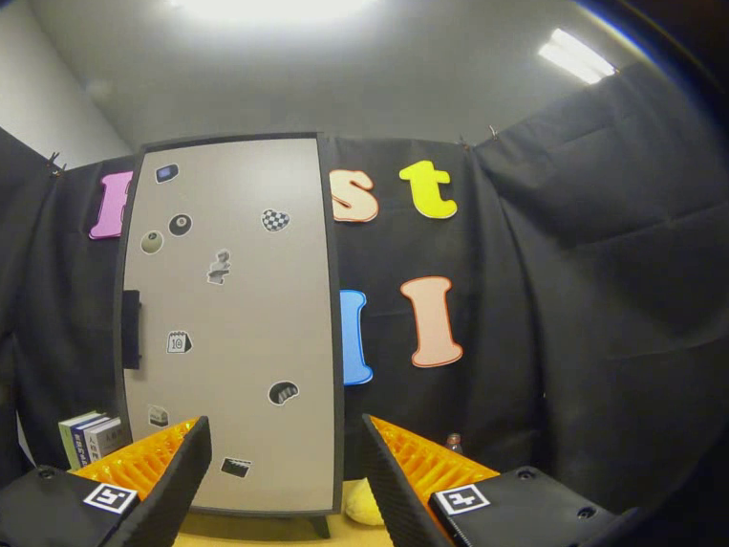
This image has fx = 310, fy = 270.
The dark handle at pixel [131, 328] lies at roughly 389 mm from the camera.
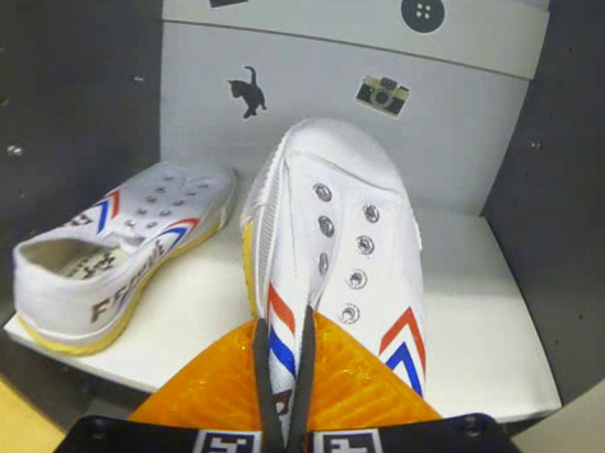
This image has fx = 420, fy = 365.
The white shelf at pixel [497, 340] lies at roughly 253 mm from the camera.
